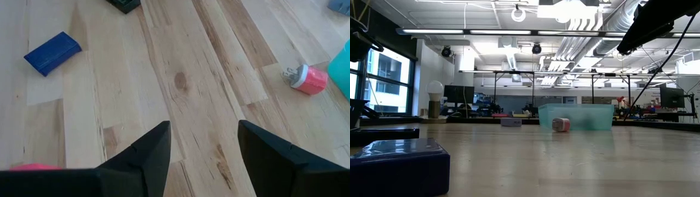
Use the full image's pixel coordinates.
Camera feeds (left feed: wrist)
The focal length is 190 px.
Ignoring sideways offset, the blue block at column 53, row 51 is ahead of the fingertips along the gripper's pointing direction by 17.0 centimetres.
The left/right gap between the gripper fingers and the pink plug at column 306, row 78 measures 14.1 centimetres right.
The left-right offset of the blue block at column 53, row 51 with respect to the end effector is 19.9 centimetres left.
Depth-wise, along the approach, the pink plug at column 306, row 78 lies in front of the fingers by 14.7 centimetres.
